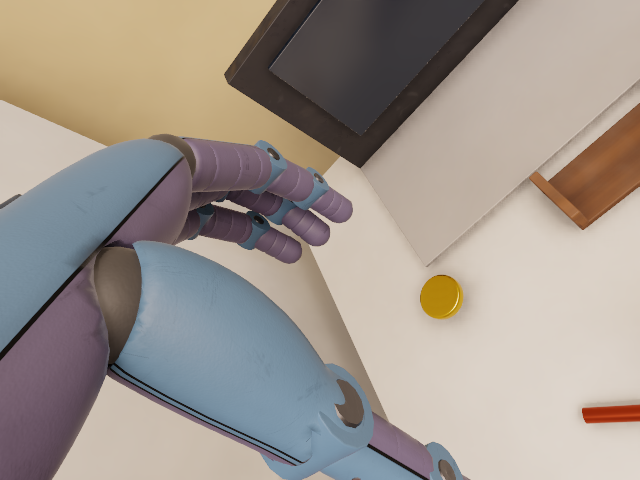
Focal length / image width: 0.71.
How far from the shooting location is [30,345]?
6.5 cm

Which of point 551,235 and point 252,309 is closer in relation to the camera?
point 252,309

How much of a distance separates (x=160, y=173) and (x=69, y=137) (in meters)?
0.838

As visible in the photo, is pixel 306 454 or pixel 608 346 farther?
pixel 608 346

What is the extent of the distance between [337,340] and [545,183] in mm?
555

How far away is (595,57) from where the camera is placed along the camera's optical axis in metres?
0.579

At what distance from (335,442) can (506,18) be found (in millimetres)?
758

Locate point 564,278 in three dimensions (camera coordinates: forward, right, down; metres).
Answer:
(0.537, 0.285, 0.045)

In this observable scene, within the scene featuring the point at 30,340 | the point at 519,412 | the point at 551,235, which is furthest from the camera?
the point at 551,235

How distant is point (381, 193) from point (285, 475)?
67.9cm

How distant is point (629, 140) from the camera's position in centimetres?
52.4

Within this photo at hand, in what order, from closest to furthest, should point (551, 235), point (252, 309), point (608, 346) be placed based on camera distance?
point (252, 309) → point (608, 346) → point (551, 235)

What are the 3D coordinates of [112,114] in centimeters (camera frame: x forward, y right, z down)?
(98.8, -44.5, -26.9)

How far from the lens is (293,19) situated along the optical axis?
23.43 inches

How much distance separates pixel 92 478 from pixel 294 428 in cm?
46.6

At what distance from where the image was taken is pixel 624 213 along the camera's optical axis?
51.4cm

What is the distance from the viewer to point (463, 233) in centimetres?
63.5

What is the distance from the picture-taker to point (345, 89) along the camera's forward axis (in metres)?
0.682

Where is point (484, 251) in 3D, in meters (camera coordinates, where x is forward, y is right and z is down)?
(0.617, 0.221, 0.015)

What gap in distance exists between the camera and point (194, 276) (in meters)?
0.087

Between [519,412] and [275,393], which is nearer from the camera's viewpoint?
[275,393]

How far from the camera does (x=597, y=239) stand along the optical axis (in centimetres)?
52.5

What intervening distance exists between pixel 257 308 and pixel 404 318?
23.76 inches
